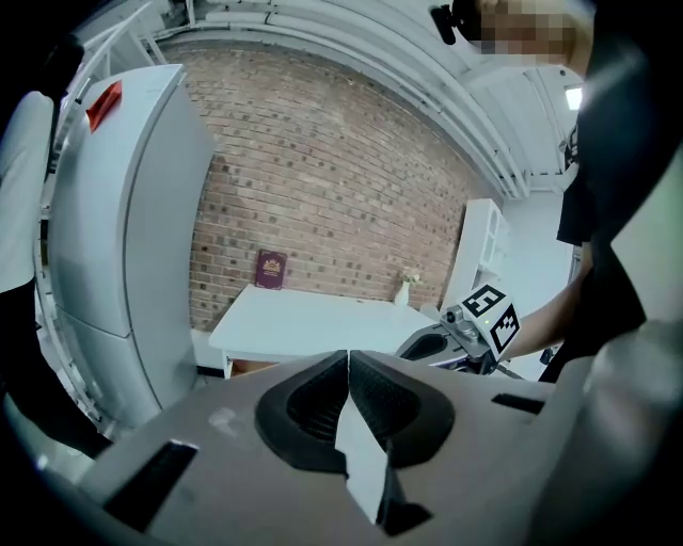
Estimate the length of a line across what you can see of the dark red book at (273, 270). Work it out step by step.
Physical size ~ 15.4 cm
Opposite edges: (257, 268), (284, 272)
Size in the image = sqrt((284 - 257)**2 + (272 - 268)**2) = 27 px
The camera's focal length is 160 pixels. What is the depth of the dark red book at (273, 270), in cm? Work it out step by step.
Distance from the camera = focal length * physical size / size in the image = 160 * 15.4 / 27 = 91.3 cm
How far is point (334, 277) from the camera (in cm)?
108.1
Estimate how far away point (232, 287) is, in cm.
85.3
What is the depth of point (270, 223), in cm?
86.0
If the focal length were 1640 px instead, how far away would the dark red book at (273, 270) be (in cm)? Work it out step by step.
Distance from the camera = focal length * physical size / size in the image = 1640 * 15.4 / 27 = 935.4 cm
